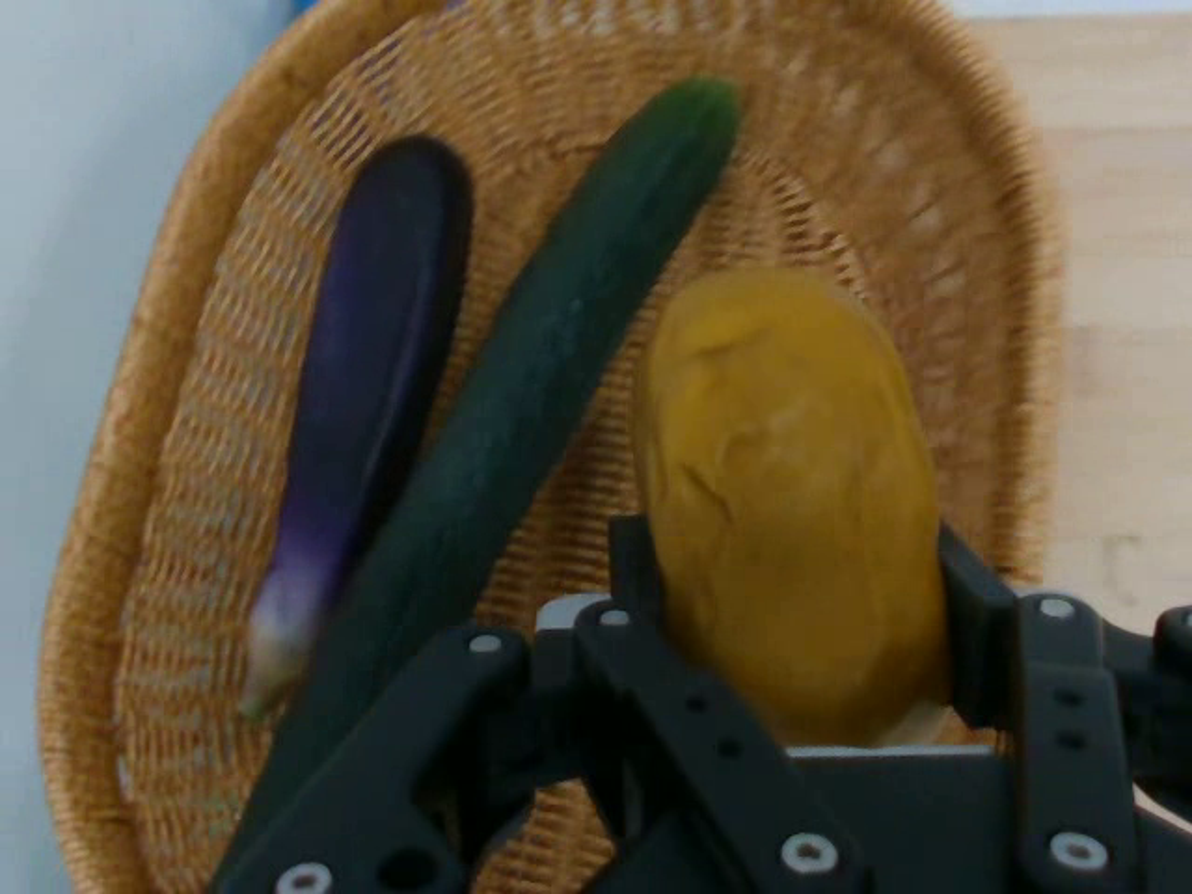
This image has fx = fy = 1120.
Measured end to end, the eggplant is approximately 18.9cm.
The distance from the camera to the cucumber is 34.2cm.
From the potato at pixel (792, 494) to the cucumber at pixel (541, 373) it is 18.9cm.
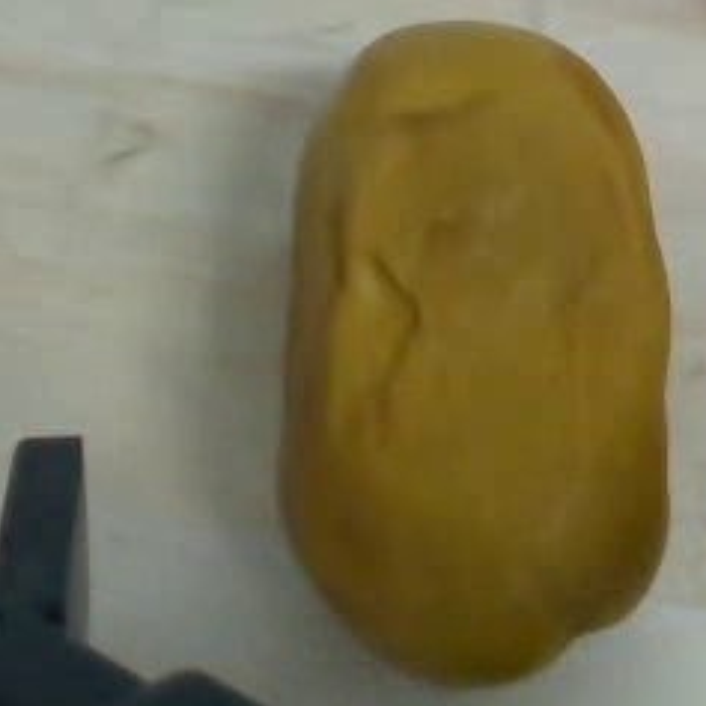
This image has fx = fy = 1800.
Measured end to end, the potato is approximately 9.3cm.
The distance from the camera to the potato is 24.0cm.
